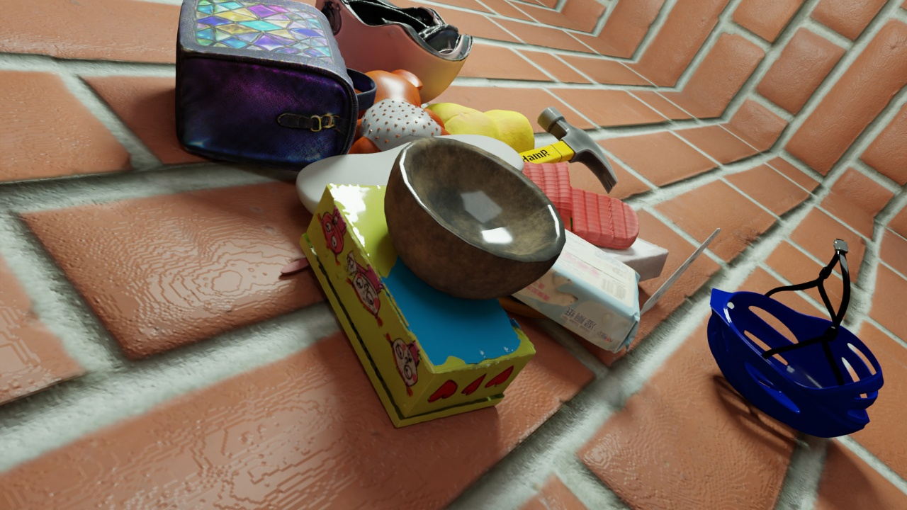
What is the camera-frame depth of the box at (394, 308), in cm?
58.8
